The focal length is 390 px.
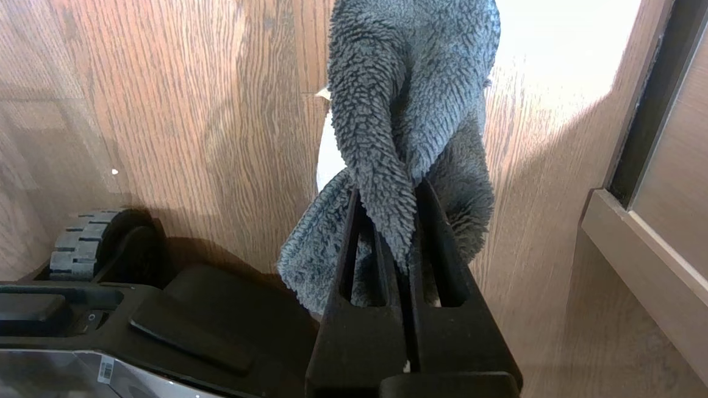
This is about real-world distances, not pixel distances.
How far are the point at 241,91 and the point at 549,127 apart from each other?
0.36 meters

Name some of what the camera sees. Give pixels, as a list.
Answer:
- dark grey cloth (408,69)

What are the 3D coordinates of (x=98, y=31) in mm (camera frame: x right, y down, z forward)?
(-276, -180, 418)

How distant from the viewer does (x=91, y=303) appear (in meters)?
0.38

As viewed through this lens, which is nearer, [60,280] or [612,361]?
[60,280]

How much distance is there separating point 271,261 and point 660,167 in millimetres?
487

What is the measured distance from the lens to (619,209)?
44.8 cm

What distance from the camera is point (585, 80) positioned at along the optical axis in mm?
435

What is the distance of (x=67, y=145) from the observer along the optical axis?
48.8 centimetres

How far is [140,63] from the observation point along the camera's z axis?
43.3 cm

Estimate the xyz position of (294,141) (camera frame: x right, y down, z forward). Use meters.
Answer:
(-0.074, -0.071, 0.475)

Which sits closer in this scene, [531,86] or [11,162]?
[531,86]

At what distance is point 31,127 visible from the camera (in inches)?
18.79

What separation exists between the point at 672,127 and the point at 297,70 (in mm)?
390

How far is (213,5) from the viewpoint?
1.318 feet

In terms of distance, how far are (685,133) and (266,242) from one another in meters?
0.49

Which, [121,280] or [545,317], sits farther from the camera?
[545,317]

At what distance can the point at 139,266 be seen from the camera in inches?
19.64
